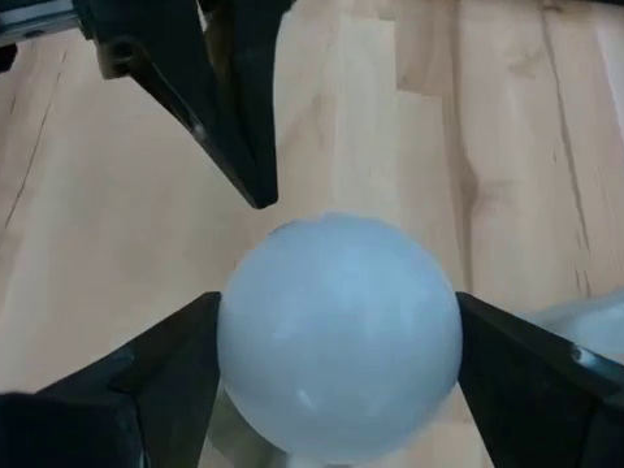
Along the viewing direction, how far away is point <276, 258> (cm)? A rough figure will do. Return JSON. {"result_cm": 10}
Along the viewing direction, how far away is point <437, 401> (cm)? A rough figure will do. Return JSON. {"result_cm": 9}
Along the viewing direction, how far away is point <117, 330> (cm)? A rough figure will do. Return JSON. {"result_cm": 22}
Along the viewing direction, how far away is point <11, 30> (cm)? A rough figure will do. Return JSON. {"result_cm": 12}
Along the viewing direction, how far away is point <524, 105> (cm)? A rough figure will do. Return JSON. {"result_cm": 31}
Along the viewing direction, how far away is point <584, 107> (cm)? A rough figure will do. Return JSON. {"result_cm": 32}
